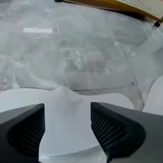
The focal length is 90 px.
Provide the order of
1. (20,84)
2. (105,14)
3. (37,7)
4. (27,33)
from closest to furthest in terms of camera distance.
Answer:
(20,84) < (27,33) < (37,7) < (105,14)

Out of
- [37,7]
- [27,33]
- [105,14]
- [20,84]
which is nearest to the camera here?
[20,84]

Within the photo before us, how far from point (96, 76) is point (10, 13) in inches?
12.72

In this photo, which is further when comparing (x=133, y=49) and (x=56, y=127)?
(x=133, y=49)

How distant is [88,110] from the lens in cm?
17.6

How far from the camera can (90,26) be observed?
26.6 centimetres

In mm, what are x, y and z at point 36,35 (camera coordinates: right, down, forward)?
(-110, -110, 195)

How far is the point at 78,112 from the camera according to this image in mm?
169

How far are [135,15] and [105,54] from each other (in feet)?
1.452

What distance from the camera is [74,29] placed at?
0.787ft

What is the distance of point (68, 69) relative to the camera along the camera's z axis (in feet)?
0.625

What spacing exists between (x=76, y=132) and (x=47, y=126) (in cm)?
5.0

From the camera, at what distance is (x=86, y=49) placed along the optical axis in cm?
22.4

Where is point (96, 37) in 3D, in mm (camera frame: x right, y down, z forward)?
(48, -127, 254)

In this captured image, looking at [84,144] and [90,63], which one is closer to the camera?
[84,144]

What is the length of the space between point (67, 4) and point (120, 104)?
386mm

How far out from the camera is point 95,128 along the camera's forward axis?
0.101 meters

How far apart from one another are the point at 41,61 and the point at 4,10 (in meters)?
0.255

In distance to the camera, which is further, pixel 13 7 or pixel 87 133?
pixel 13 7

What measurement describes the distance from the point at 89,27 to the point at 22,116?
11.21 inches

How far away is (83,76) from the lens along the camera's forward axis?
0.639ft

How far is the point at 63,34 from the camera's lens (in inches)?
8.70

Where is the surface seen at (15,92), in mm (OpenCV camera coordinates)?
(-112, 25, 143)
